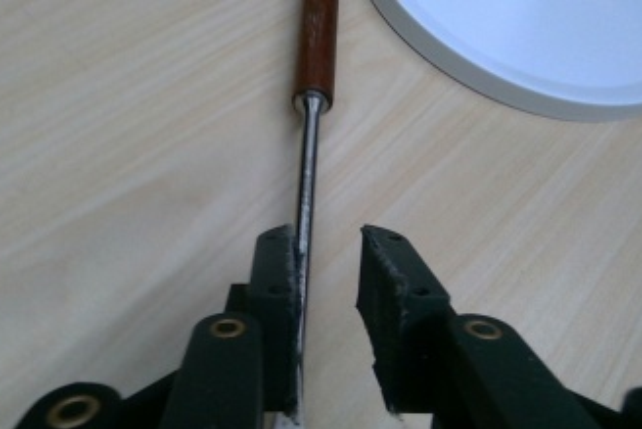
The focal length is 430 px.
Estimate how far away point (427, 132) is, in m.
0.194
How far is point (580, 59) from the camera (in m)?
0.212
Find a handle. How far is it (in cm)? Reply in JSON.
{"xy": [318, 24], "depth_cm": 18.6}
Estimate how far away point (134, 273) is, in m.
0.153
